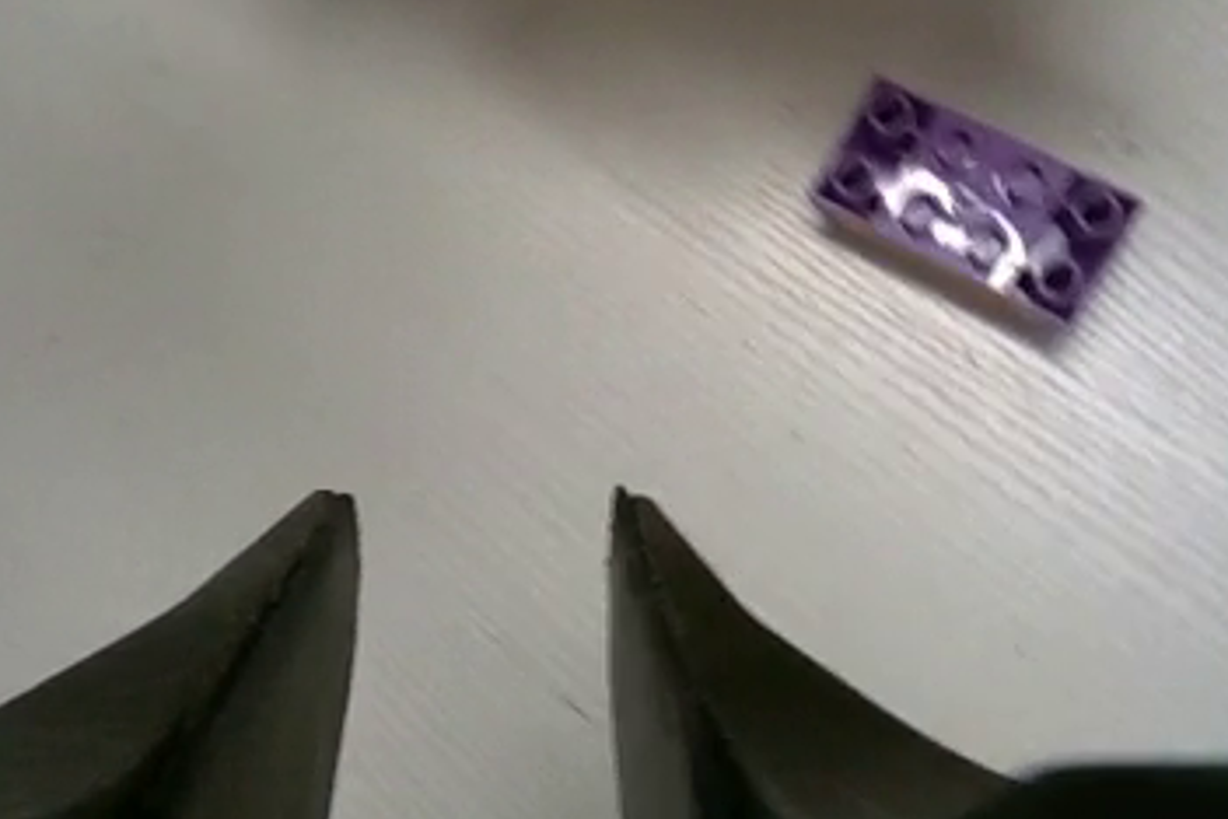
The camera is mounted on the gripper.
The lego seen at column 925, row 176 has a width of 3.1 cm.
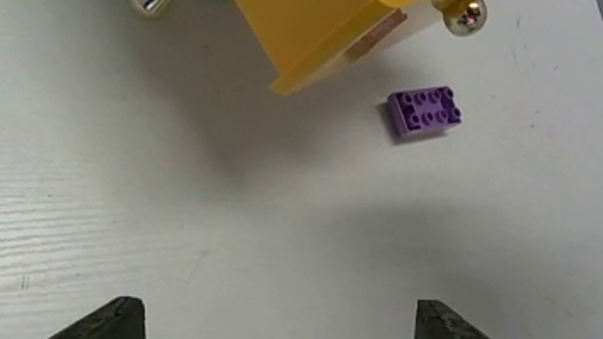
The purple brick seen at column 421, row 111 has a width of 3.5 cm.
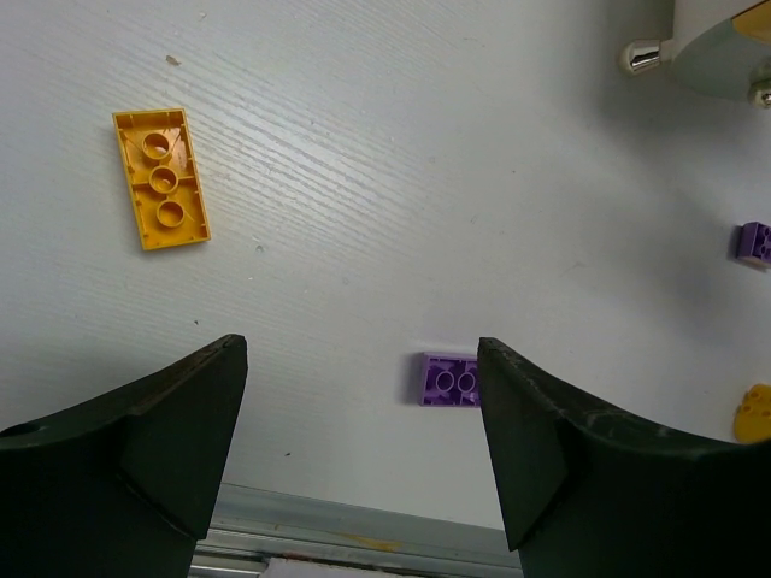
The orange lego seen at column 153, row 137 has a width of 3.1 cm.
